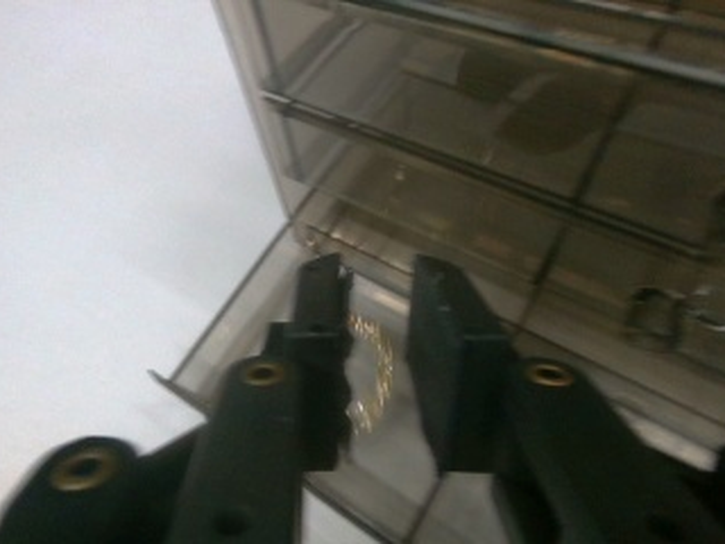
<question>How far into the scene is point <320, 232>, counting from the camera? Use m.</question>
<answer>~0.17 m</answer>
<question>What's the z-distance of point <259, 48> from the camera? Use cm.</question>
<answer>~11 cm</answer>
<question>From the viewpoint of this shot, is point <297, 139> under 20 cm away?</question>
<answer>yes</answer>
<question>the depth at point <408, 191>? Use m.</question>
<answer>~0.12 m</answer>
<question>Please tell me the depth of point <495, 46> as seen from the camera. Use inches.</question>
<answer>~3 in</answer>
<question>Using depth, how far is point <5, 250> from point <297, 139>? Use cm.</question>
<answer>~15 cm</answer>
